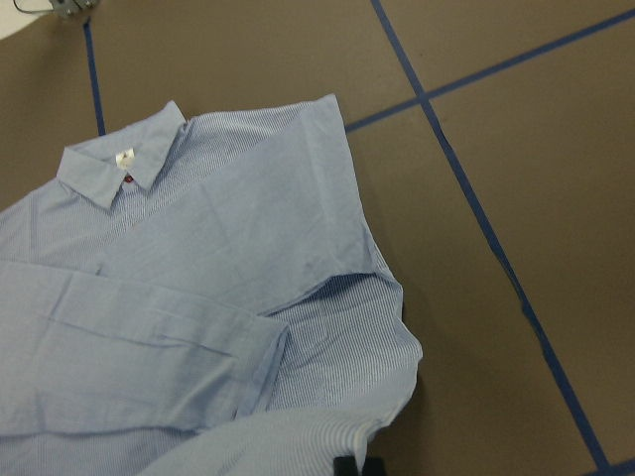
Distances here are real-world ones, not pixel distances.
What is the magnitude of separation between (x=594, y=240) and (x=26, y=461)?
0.61 meters

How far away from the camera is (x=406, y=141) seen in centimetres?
51.1

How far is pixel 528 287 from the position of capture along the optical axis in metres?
0.43

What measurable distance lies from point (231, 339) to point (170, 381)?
76 millimetres

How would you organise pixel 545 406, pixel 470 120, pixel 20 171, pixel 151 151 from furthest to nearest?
pixel 20 171 → pixel 151 151 → pixel 470 120 → pixel 545 406

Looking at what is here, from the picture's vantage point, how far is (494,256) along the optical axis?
1.468ft

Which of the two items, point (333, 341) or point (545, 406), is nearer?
point (545, 406)

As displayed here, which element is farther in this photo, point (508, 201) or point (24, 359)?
point (24, 359)

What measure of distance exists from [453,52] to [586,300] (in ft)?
1.02

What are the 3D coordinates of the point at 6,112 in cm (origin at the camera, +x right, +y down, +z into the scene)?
(-45.9, -18.3, 67.2)

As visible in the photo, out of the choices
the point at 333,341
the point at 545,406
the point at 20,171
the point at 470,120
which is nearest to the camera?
the point at 545,406

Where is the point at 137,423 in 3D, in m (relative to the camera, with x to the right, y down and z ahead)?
(-0.183, 0.190, 0.464)

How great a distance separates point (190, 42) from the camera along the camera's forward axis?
0.64 metres

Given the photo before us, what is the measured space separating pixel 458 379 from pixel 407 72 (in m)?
0.35

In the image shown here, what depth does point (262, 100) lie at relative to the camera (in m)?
0.57

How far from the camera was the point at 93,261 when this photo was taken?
54.2 cm

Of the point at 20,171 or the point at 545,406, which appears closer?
the point at 545,406

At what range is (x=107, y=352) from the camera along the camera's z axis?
49.9cm

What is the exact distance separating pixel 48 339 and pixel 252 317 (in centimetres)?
24.6

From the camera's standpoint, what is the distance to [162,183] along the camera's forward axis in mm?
560

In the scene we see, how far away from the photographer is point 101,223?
1.834ft

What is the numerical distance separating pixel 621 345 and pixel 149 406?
448 mm

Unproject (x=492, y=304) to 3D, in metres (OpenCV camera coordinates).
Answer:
(0.164, 0.065, 0.433)
